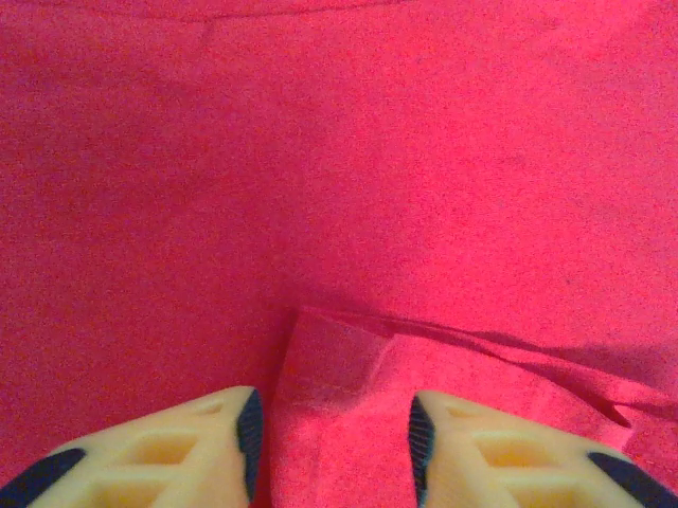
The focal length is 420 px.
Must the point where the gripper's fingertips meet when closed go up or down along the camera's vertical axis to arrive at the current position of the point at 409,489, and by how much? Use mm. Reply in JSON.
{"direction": "down", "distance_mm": 36}

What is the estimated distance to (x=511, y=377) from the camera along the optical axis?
0.133m

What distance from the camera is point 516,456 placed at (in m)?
0.072

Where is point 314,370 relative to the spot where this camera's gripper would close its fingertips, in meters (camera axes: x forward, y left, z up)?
(0.018, 0.006, 0.004)

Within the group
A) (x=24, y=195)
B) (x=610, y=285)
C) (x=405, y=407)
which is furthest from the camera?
(x=610, y=285)

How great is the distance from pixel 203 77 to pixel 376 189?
0.056 meters

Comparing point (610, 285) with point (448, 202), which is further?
point (610, 285)

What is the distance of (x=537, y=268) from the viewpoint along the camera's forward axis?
0.467 feet

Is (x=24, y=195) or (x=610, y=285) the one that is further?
(x=610, y=285)

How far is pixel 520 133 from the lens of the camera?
13.8cm

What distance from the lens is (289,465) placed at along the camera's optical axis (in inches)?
4.44

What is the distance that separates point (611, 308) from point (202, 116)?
0.155 meters

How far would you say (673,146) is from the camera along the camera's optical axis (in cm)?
16.3

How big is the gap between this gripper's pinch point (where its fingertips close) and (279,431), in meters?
0.026

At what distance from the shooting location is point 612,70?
153 mm

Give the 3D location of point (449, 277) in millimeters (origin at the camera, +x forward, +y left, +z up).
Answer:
(132, -37, -6)

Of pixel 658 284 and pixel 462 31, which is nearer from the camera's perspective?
pixel 462 31

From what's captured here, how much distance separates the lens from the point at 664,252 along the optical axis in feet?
0.536

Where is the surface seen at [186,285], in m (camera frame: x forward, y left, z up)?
(0.108, 0.038, -0.007)

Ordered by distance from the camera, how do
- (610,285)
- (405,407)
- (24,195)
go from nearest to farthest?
(24,195) → (405,407) → (610,285)

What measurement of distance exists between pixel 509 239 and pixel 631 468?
8.7cm

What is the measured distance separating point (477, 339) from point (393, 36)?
97mm

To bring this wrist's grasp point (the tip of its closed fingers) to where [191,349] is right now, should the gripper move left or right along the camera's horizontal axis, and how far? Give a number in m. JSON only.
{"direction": "left", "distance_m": 0.038}

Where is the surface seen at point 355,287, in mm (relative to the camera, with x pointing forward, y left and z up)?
(122, -7, -9)

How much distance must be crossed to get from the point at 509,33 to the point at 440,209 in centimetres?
6.6

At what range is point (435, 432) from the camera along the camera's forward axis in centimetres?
7.3
